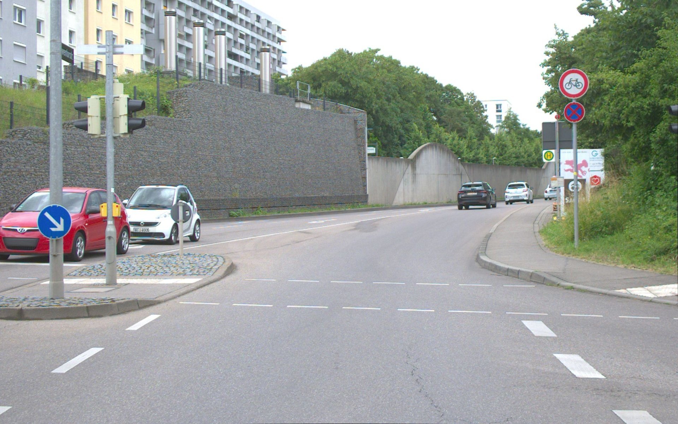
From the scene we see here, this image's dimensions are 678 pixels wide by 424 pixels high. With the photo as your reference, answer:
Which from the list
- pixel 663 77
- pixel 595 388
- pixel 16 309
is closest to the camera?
pixel 595 388

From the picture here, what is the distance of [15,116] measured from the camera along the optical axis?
42079 millimetres

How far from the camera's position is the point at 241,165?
5693 cm

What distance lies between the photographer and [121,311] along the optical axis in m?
14.0

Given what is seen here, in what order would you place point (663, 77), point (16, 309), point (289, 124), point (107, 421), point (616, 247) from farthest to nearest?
point (289, 124), point (663, 77), point (616, 247), point (16, 309), point (107, 421)

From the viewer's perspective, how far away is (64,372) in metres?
9.77

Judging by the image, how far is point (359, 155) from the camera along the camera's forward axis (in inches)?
2918

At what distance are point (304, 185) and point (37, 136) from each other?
26023 millimetres

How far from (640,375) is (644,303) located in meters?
6.53

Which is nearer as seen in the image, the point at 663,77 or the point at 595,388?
the point at 595,388

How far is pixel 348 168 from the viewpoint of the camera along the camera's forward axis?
236 ft

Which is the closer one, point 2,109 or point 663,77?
point 663,77

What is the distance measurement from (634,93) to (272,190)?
35335 mm

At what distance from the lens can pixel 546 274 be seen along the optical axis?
792 inches

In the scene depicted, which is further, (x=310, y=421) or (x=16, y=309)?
(x=16, y=309)

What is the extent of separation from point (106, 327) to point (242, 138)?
44.9 m

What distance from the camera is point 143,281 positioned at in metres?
18.1

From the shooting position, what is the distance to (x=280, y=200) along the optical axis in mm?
60605

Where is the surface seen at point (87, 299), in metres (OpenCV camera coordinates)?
(-2.95, 1.08, 14.31)

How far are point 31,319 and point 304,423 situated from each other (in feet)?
21.0

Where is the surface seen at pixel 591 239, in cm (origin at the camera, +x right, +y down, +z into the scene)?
(563, 70, 2670)

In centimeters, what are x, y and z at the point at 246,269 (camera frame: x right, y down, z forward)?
(-159, 107, 2120)

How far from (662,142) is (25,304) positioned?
1648 centimetres
